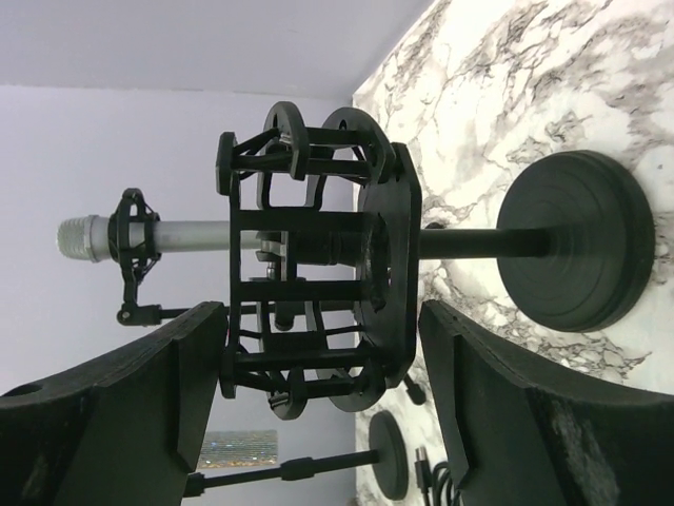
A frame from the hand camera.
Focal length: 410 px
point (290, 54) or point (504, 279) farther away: point (290, 54)
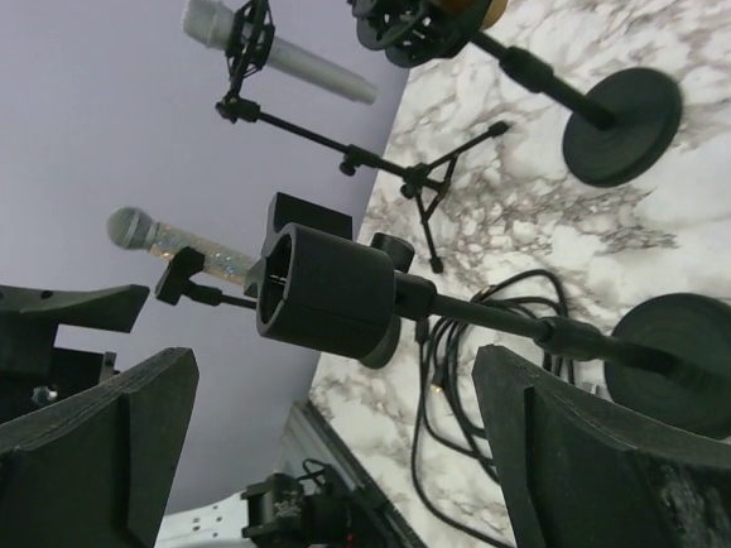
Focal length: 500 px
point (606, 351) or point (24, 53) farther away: point (24, 53)
